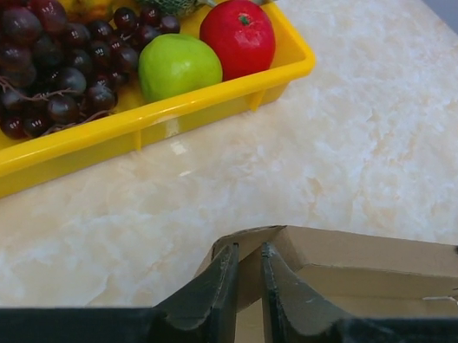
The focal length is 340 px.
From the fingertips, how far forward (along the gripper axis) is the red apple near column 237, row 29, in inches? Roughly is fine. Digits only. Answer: 9
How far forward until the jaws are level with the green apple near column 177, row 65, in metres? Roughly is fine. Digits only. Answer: 0.18
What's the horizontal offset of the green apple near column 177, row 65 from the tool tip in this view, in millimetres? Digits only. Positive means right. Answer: -58
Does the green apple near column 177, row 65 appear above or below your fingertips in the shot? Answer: above
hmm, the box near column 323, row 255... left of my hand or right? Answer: right
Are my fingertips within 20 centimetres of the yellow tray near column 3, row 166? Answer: yes
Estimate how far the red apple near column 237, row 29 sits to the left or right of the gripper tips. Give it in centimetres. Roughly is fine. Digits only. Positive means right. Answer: -1
